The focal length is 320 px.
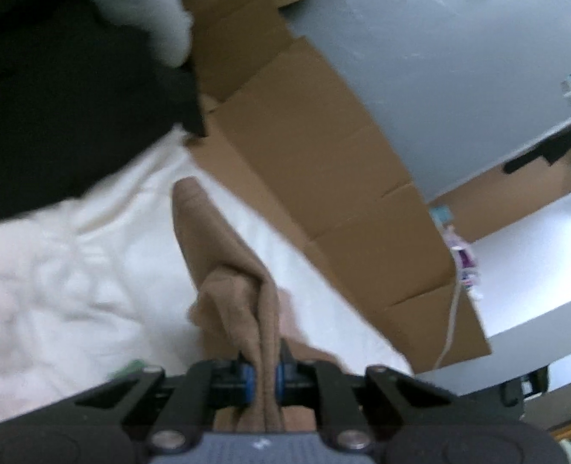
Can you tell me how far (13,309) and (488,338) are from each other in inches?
31.04

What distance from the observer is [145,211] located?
0.889 feet

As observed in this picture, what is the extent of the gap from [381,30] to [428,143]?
0.701 ft

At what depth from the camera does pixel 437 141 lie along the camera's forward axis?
0.504m

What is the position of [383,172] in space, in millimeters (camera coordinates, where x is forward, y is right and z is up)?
(512, 165, 103)

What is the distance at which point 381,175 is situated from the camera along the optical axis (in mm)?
516

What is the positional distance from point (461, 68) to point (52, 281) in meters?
0.605

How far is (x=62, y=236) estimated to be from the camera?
0.640 feet

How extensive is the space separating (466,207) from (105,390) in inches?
36.25

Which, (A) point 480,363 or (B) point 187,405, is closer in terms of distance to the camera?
(B) point 187,405

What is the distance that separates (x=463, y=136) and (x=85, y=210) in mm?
574

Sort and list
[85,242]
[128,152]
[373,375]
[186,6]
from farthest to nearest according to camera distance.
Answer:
1. [186,6]
2. [128,152]
3. [85,242]
4. [373,375]

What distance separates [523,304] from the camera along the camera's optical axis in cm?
53.7

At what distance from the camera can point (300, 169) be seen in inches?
21.13

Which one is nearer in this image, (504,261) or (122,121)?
(122,121)

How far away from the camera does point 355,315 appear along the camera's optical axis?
0.522 metres

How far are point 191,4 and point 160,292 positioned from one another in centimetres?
43.7

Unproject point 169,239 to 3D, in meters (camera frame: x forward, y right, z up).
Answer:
(0.284, -0.109, -0.005)

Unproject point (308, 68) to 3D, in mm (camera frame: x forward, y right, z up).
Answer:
(447, 39, 257)

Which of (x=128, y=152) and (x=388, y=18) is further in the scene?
(x=388, y=18)

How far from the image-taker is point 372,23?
406mm

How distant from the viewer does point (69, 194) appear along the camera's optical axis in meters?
0.205

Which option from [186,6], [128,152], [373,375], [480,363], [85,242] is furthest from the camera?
[480,363]
